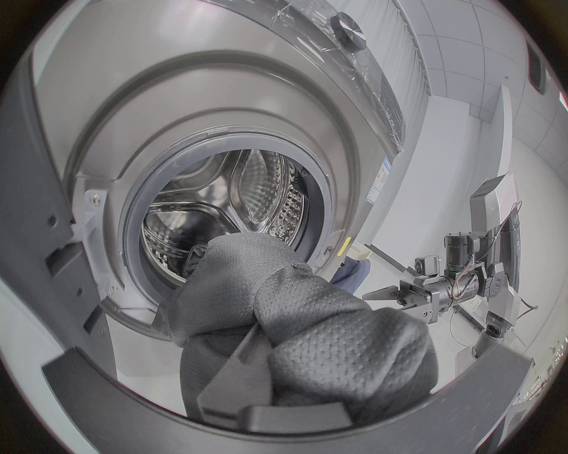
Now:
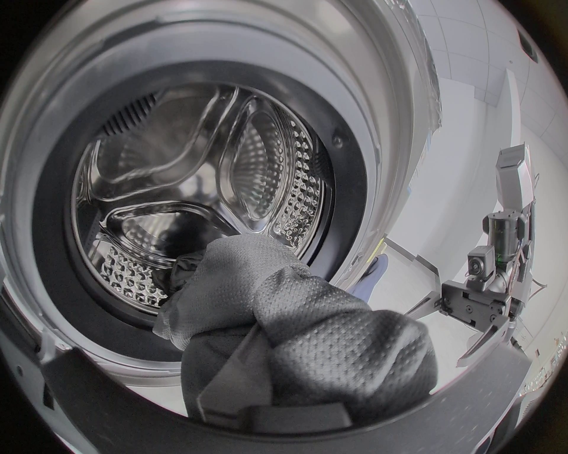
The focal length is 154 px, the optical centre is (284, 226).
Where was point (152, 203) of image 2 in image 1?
[175, 202]
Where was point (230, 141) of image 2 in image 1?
[240, 159]
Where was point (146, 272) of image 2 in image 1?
[163, 258]
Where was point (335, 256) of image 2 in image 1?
[310, 245]
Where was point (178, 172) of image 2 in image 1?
[199, 180]
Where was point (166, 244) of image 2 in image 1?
[180, 237]
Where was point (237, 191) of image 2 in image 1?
[242, 198]
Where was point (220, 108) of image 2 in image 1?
hidden
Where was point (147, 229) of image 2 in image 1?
[167, 223]
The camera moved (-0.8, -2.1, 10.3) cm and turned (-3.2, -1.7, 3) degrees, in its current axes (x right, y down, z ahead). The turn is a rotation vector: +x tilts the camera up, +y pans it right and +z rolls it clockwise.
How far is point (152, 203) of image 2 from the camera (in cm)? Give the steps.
Same point in image 1: (175, 202)
Lens distortion: too large to triangulate
Estimated depth ≈ 27.1 cm
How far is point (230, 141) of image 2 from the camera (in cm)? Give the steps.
Same point in image 1: (240, 159)
Lens distortion: too large to triangulate
Estimated depth ≈ 29.6 cm
